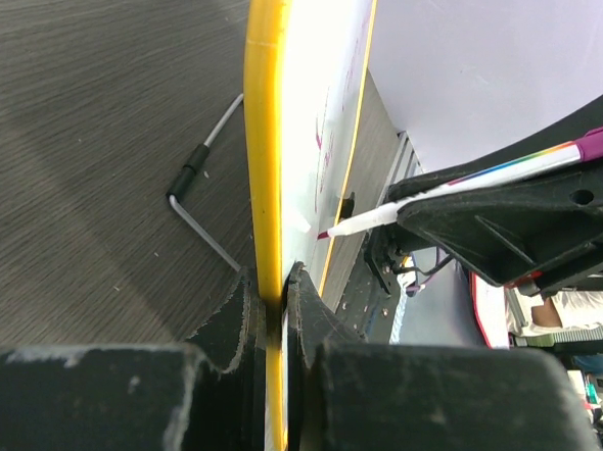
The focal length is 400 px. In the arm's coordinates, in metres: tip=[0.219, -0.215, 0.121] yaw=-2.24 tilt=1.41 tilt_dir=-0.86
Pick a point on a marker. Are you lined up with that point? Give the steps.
Marker: pixel (592, 147)
Going straight down, the gripper lands at: (113, 319)
Offset right in the picture ≈ 0.092 m
Offset up in the picture ≈ 0.061 m
Picture right, in the arm's axes = (cos(yaw), sin(yaw)) = (cos(-2.24), sin(-2.24)) = (-0.620, -0.784)
Picture up, in the arm's axes = (-sin(yaw), cos(yaw)) = (0.784, -0.620)
Move = offset right * picture right + offset up * picture up = 0.092 * (-0.620, -0.784) + 0.061 * (0.784, -0.620) = (-0.009, -0.110) m
New position = tip + move = (0.219, -0.215) + (-0.009, -0.110) = (0.210, -0.325) m
Length of the move = sqrt((-0.009)^2 + (-0.110)^2) = 0.110 m
Lined up (within 0.02 m)? 0.110 >= 0.02, so no
